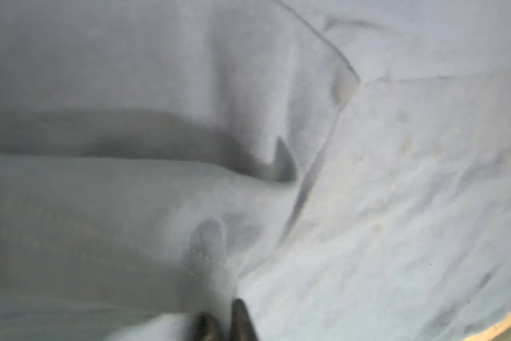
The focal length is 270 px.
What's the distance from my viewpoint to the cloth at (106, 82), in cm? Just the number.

7.4

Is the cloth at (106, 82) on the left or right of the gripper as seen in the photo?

left

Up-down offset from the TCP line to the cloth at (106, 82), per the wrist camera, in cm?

up by 7.1

